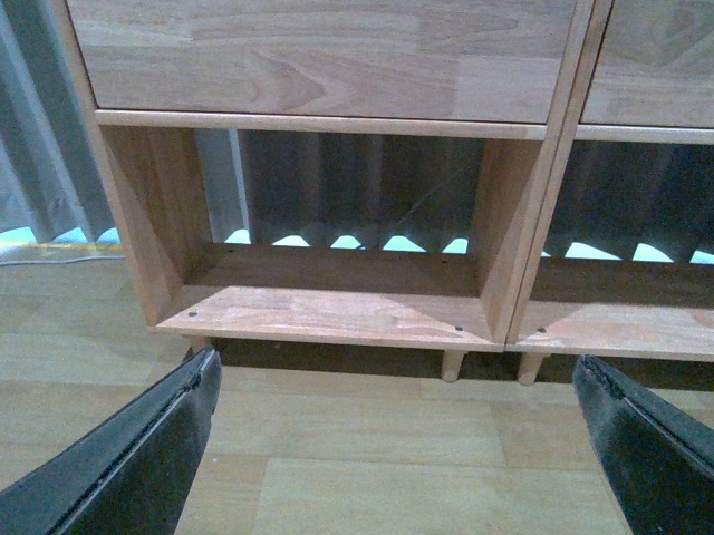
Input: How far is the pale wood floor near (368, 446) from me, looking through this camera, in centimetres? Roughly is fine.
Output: 69 centimetres.
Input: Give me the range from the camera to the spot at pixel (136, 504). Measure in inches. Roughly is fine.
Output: 3 inches.
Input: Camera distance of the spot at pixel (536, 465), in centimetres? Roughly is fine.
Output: 67 centimetres.
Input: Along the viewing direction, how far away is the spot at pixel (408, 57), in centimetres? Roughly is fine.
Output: 48 centimetres.
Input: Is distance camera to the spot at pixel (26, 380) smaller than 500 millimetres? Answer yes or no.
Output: No.
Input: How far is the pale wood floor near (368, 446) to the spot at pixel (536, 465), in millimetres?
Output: 254 millimetres.
